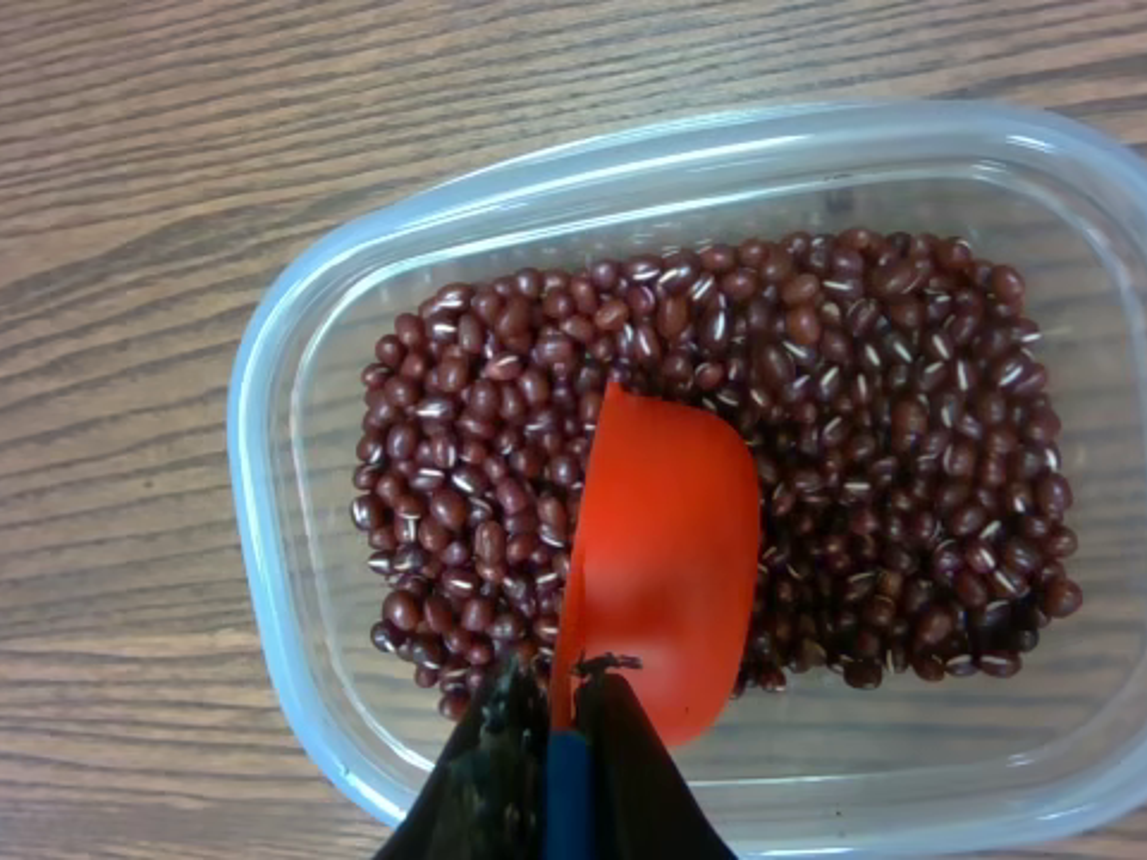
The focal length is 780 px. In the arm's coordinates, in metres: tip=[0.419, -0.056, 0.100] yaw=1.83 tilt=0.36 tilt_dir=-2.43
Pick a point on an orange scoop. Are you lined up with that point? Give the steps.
Orange scoop: at (667, 533)
Going straight down, the gripper lands at: (597, 658)
Offset right in the picture ≈ 0.009 m
Offset up in the picture ≈ 0.016 m
Picture right, in the arm's axes = (cos(yaw), sin(yaw)) = (cos(1.83), sin(1.83)) = (-0.256, 0.967)
Picture up, in the arm's axes = (-sin(yaw), cos(yaw)) = (-0.967, -0.256)
Move = offset right * picture right + offset up * picture up = 0.009 * (-0.256, 0.967) + 0.016 * (-0.967, -0.256) = (-0.018, 0.005) m
Target = tip + move = (0.419, -0.056) + (-0.018, 0.005) = (0.401, -0.051) m
Distance to move = sqrt((-0.018)^2 + 0.005^2) = 0.019 m
Lined up (within 0.02 m)? 0.019 < 0.02, so yes
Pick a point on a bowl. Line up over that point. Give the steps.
Bowl: at (1088, 753)
Going straight down, the gripper lands at: (597, 658)
Offset right in the picture ≈ 0.075 m
Offset up in the picture ≈ -0.019 m
Picture right, in the arm's axes = (cos(yaw), sin(yaw)) = (cos(1.83), sin(1.83)) = (-0.256, 0.967)
Picture up, in the arm's axes = (-sin(yaw), cos(yaw)) = (-0.967, -0.256)
Move = offset right * picture right + offset up * picture up = 0.075 * (-0.256, 0.967) + (-0.019) * (-0.967, -0.256) = (-0.001, 0.077) m
Target = tip + move = (0.419, -0.056) + (-0.001, 0.077) = (0.418, 0.021) m
Distance to move = sqrt((-0.001)^2 + 0.077^2) = 0.077 m
Lined up already (within 0.02 m)? 0.077 >= 0.02, so no
